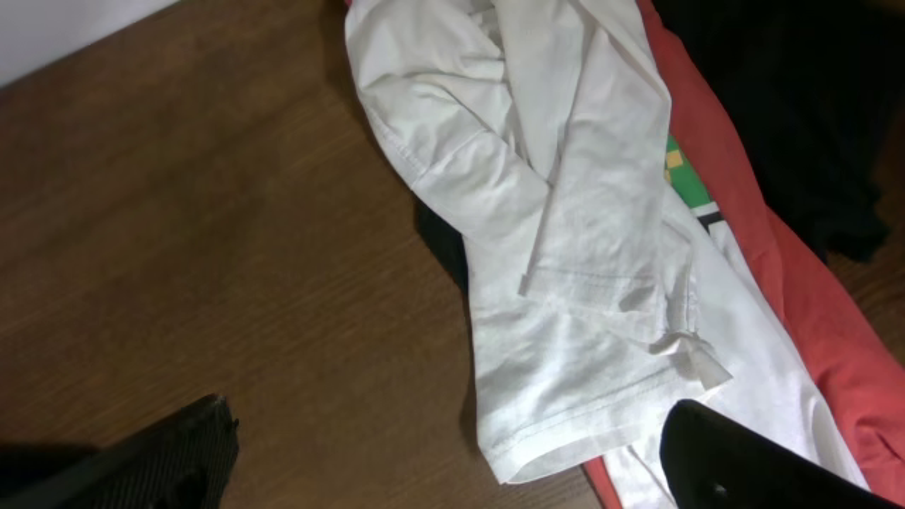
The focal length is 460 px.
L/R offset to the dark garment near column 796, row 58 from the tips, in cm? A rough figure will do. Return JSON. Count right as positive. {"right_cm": 23}
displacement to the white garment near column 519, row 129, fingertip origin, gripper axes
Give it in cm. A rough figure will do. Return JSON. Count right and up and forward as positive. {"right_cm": 4, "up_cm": 2, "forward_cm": 21}
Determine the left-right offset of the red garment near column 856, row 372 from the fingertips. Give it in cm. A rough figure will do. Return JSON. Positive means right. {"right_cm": 24}
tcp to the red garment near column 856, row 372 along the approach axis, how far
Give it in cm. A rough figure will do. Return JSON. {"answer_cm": 14}
